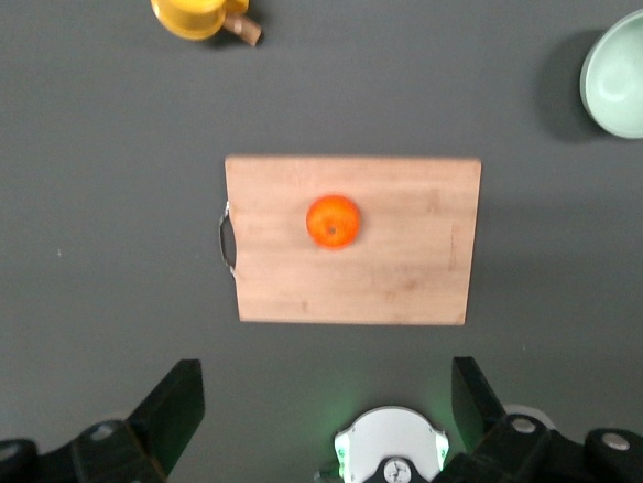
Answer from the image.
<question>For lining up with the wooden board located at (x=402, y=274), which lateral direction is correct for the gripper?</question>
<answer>right</answer>
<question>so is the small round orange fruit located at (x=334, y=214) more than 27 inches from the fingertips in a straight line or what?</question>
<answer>no</answer>
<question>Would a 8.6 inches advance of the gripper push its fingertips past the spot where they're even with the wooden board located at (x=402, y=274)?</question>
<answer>no</answer>
